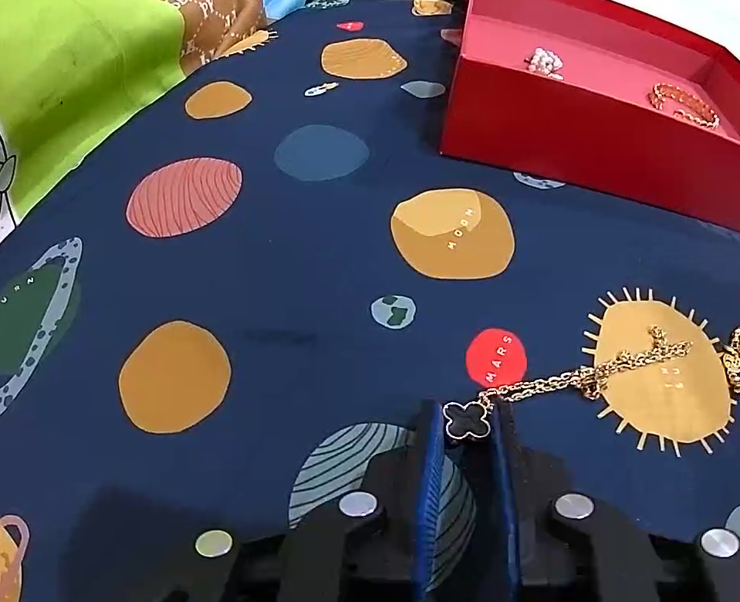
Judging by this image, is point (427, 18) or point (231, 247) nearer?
point (231, 247)

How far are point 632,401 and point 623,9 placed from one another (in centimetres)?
35.1

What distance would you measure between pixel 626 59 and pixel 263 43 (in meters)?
0.298

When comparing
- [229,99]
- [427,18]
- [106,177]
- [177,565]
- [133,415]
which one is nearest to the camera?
[177,565]

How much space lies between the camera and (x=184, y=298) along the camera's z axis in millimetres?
147

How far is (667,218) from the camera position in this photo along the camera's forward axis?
0.189 meters

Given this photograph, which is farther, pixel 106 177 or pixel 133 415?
pixel 106 177

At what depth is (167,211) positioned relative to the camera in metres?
0.171

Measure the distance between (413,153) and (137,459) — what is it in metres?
0.162

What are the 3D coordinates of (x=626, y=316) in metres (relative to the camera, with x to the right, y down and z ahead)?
(0.092, 0.006, 0.154)

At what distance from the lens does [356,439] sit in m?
0.122

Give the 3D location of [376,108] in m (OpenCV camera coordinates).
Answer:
(0.000, -0.097, 0.226)

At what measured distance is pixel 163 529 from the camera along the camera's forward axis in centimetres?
10.2

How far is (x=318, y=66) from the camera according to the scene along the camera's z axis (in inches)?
10.09

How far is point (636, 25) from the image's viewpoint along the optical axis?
0.309 m

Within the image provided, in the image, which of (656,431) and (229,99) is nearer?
(656,431)

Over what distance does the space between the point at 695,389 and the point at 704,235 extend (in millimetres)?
92

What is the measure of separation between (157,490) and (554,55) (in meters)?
0.334

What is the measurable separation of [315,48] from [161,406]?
0.798 ft

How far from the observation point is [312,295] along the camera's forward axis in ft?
0.493

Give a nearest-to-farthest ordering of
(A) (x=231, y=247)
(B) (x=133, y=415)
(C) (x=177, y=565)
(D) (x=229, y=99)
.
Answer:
(C) (x=177, y=565), (B) (x=133, y=415), (A) (x=231, y=247), (D) (x=229, y=99)

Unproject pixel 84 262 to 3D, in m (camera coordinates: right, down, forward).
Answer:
(-0.108, -0.013, 0.153)

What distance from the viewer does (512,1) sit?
325 millimetres
